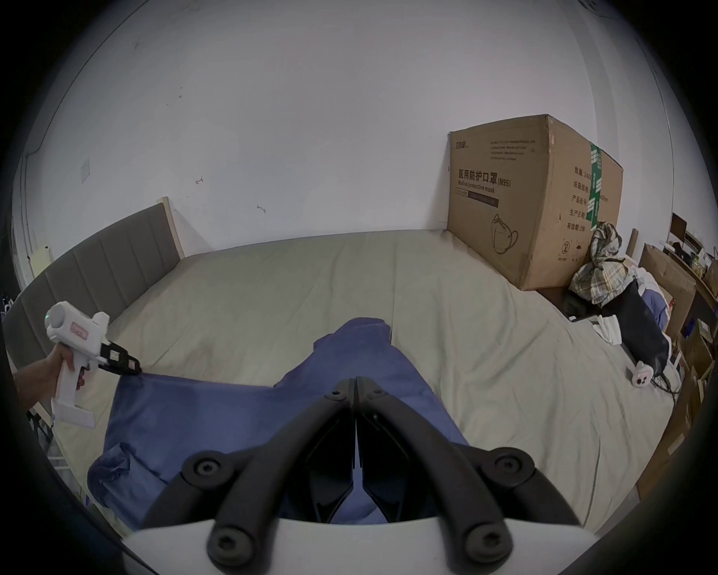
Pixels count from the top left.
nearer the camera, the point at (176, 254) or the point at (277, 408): The point at (277, 408)
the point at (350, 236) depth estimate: 93.7 cm
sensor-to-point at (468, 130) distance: 62.7 cm
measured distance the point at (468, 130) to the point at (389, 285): 72.5 cm
